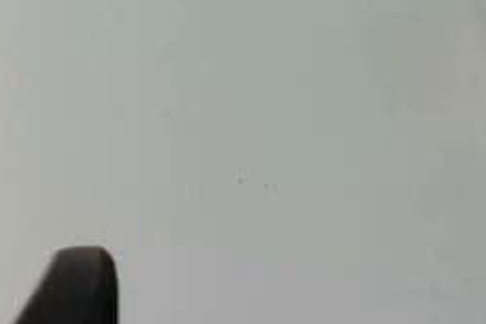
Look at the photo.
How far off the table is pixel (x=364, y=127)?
0.000 m
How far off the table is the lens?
0.384 m
